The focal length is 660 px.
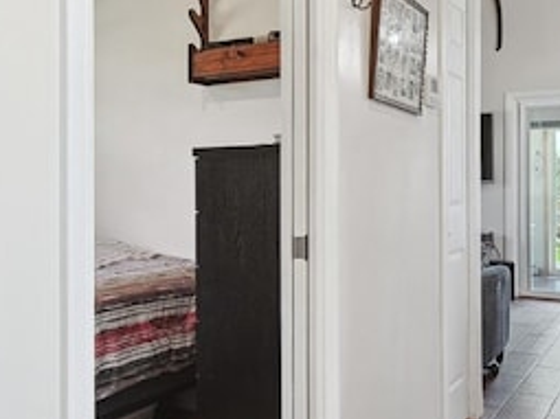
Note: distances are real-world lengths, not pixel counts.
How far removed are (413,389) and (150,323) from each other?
3.62 feet

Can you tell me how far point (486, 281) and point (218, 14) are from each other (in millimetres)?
2081

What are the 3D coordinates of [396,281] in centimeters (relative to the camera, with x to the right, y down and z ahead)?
(41, 25, 232)

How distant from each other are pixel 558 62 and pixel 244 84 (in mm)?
4524

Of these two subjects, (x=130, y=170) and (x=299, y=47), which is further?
(x=130, y=170)

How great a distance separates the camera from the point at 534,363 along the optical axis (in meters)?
4.27

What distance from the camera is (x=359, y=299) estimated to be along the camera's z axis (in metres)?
2.05

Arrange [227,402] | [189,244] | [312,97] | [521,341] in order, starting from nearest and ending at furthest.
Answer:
1. [312,97]
2. [227,402]
3. [189,244]
4. [521,341]

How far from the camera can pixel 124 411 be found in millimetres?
2635

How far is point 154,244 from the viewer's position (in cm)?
370

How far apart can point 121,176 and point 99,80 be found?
0.62 m

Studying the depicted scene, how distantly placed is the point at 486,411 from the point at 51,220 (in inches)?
113

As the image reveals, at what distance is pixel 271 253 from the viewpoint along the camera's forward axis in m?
2.16

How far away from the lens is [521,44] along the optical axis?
6840 millimetres

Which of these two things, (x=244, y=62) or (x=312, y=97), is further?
(x=244, y=62)

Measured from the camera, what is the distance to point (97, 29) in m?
3.89

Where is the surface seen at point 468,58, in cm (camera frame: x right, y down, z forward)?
(96, -77, 332)

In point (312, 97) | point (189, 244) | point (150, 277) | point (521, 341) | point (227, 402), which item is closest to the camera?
point (312, 97)

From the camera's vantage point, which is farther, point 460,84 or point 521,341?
point 521,341

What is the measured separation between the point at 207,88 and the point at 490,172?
4.28 meters

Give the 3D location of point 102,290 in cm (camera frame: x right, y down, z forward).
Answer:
(-72, 32, 266)

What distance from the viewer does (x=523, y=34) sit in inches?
269

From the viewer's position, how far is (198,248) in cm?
232
